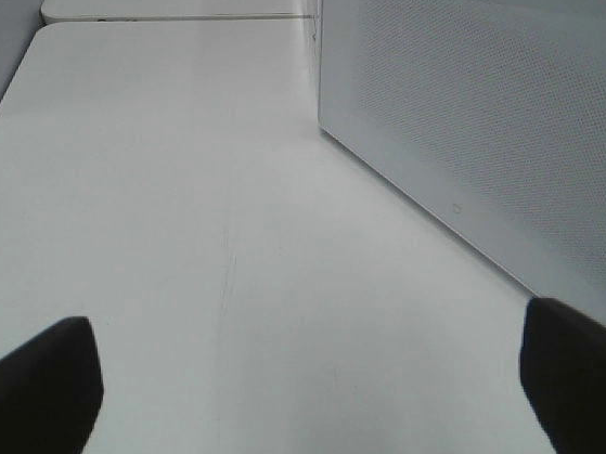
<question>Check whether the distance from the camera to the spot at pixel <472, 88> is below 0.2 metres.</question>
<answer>No.</answer>
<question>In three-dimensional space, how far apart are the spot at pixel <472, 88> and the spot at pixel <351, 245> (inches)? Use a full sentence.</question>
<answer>The distance of the spot at pixel <472, 88> from the spot at pixel <351, 245> is about 6.3 inches.</answer>
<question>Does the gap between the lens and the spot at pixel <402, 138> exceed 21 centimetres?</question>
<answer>Yes.</answer>
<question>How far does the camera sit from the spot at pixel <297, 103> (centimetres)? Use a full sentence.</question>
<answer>The z-distance from the camera to the spot at pixel <297, 103> is 56.9 centimetres.</answer>
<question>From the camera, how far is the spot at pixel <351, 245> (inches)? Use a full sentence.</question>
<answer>In camera coordinates, the spot at pixel <351, 245> has a depth of 17.7 inches.</answer>
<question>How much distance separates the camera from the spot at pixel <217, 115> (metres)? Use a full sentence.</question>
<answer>The distance between the lens and the spot at pixel <217, 115> is 0.560 metres.</answer>
